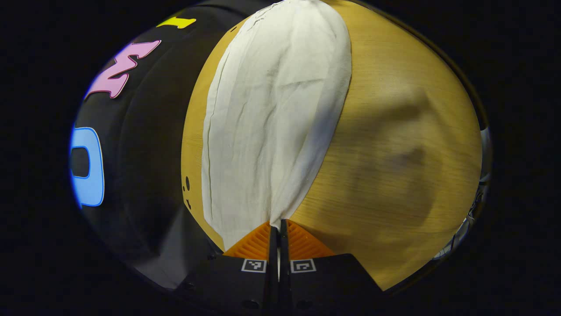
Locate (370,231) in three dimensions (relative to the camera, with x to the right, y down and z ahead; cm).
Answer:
(7.6, 6.8, 8.6)

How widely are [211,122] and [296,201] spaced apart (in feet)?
0.803

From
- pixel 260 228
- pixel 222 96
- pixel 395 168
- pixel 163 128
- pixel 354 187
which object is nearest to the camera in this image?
pixel 395 168

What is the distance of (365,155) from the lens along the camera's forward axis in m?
0.092

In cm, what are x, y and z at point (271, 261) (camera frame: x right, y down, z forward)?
(-0.6, 7.8, 7.2)

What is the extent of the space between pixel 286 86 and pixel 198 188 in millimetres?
363

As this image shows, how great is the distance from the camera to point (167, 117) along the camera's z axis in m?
0.415

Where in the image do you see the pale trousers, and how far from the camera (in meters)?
(271, 118), 0.150 meters

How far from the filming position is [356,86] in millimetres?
91

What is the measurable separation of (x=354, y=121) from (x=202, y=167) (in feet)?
1.037

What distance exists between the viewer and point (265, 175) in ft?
0.521

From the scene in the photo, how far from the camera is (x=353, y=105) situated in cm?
9.6

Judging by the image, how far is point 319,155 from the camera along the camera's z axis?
11.5 cm

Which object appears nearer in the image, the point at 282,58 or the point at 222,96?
the point at 282,58

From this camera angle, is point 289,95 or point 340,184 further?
point 289,95

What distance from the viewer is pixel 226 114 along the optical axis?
22.0cm

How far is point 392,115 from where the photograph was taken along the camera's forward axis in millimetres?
75

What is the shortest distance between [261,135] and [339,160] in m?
0.095
